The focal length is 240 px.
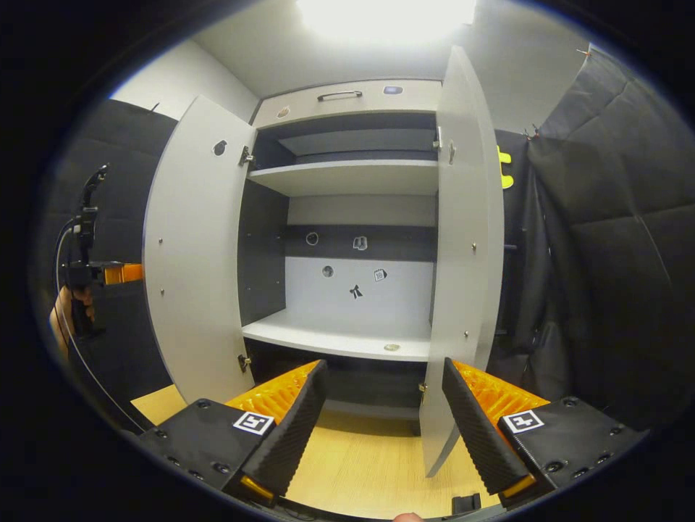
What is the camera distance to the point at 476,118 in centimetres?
15.5

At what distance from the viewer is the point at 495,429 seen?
0.171ft

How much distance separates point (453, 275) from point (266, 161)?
586mm

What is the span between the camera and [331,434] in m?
0.489

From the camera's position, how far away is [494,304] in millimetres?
156

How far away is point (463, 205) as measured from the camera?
23.1 centimetres

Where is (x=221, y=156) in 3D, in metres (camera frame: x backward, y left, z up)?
(-0.420, 0.295, 0.262)

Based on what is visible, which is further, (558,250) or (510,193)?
(510,193)

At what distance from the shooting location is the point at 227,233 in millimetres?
492

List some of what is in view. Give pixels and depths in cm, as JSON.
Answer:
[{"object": "cabinet", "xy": [362, 283], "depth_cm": 71.3}]

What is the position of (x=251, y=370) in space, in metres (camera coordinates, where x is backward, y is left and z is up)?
(-0.548, 0.281, -0.337)

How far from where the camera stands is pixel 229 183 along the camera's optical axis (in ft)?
1.538

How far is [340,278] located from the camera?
2.394 feet

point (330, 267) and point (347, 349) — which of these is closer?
point (347, 349)

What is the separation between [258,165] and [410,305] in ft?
2.068

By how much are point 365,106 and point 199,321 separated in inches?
24.83

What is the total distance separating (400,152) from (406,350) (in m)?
0.634

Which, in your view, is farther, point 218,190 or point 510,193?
point 510,193
